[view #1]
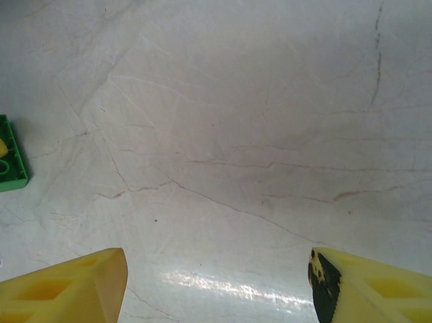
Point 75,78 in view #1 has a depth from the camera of 19.9 centimetres.
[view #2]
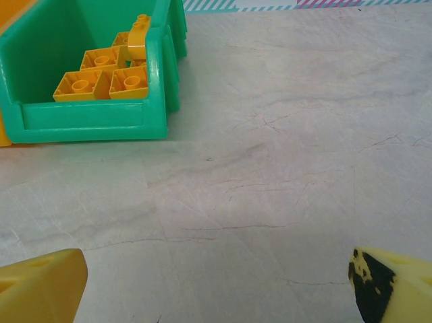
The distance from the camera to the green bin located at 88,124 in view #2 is 19.1 centimetres.
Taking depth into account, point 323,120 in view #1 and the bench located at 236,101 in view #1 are 4.6 centimetres apart.
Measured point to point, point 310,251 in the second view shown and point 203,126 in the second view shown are 12.9 centimetres apart.
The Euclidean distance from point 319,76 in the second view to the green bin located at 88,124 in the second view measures 21.3 centimetres.
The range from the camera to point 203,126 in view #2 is 22.9 centimetres.
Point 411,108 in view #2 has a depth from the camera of 21.9 centimetres.
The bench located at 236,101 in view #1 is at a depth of 14.5 centimetres.
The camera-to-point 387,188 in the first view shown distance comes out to 11.6 centimetres.
